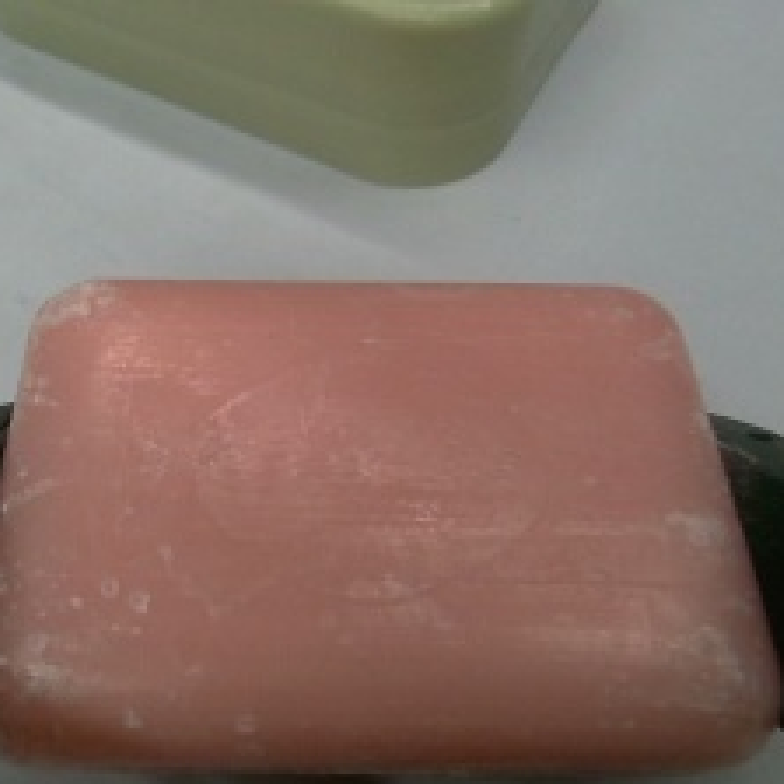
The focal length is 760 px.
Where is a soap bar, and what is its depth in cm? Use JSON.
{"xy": [369, 551], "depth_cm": 7.0}
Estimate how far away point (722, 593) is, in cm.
6.9
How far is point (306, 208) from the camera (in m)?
0.139
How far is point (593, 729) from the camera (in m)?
0.065
